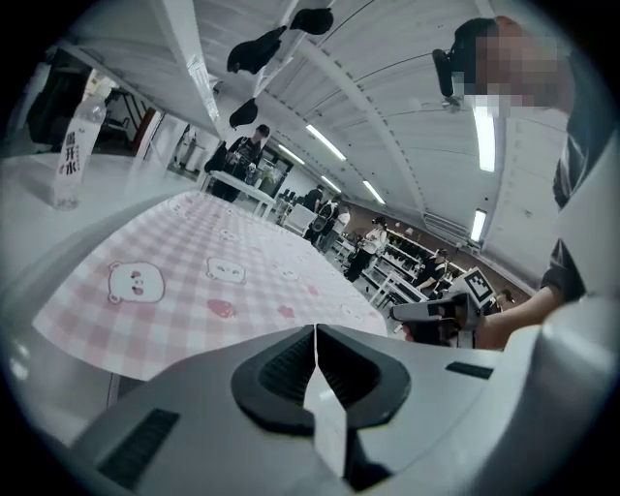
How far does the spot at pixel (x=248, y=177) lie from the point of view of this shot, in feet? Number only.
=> 5.0
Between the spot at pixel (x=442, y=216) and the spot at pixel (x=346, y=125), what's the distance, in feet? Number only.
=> 9.8
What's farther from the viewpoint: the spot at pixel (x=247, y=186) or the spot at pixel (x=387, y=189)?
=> spot at pixel (x=387, y=189)
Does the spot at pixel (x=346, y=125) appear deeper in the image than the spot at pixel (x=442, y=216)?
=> no
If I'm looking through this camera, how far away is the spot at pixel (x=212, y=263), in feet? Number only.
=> 0.8
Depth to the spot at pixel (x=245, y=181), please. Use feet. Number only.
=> 5.0
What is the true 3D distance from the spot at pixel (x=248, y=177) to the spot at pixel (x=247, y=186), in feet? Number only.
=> 0.8
